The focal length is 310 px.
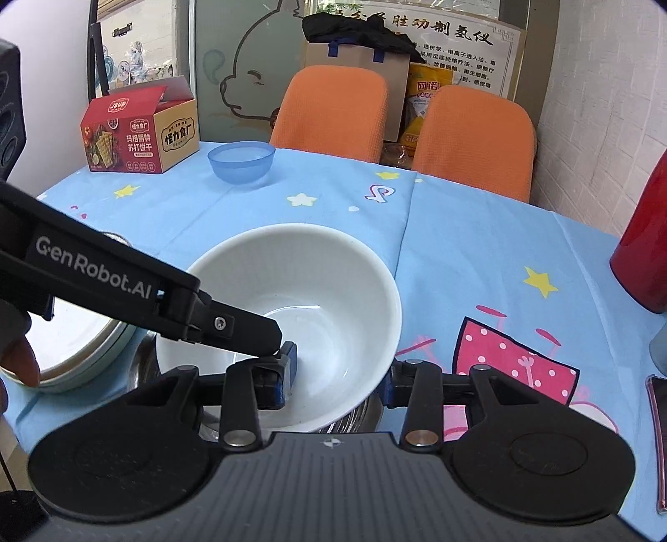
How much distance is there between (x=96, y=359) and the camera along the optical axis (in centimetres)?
16.2

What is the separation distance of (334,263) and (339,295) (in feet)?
0.055

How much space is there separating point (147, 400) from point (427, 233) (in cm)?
33.6

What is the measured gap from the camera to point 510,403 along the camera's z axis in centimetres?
7.1

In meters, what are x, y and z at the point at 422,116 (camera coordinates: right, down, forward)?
(0.349, -0.616, 1.087)

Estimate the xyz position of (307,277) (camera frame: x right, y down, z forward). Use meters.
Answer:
(-0.014, 0.003, 0.162)

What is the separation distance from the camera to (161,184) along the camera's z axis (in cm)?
42.3

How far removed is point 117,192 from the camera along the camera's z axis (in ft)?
1.322

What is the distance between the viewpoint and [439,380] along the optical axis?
0.084 m

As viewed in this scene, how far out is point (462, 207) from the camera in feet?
1.367

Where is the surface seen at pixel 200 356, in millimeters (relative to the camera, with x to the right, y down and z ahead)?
(-62, 39, 132)

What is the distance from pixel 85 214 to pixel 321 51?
1.061 meters

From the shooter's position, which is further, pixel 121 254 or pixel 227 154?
pixel 227 154

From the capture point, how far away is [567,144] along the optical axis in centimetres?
74.8

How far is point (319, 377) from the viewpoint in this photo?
0.139 m

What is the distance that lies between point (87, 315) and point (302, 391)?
22.8 centimetres

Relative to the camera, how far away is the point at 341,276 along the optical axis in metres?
0.152

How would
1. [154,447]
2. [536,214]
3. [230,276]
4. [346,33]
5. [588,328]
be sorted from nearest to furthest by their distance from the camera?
1. [154,447]
2. [230,276]
3. [588,328]
4. [536,214]
5. [346,33]

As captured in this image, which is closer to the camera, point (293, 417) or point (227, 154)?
point (293, 417)

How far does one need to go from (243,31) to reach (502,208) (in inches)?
60.72

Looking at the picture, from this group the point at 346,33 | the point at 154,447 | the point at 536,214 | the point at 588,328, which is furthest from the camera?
the point at 346,33

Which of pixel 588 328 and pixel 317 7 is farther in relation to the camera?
pixel 317 7

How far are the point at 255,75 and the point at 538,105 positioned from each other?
135.6cm
